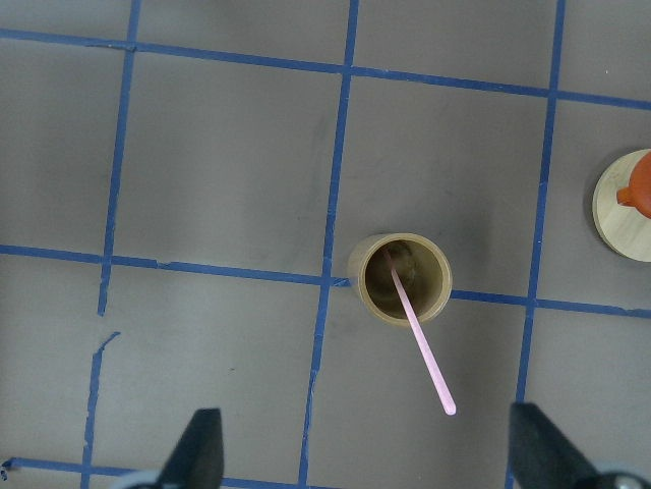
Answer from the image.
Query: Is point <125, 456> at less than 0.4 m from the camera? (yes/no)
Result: No
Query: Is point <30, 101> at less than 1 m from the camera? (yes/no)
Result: Yes
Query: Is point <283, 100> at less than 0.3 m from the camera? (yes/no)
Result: No
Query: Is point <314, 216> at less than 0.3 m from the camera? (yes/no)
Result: No
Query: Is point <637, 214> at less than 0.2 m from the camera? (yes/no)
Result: No
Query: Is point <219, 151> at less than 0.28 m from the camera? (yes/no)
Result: No
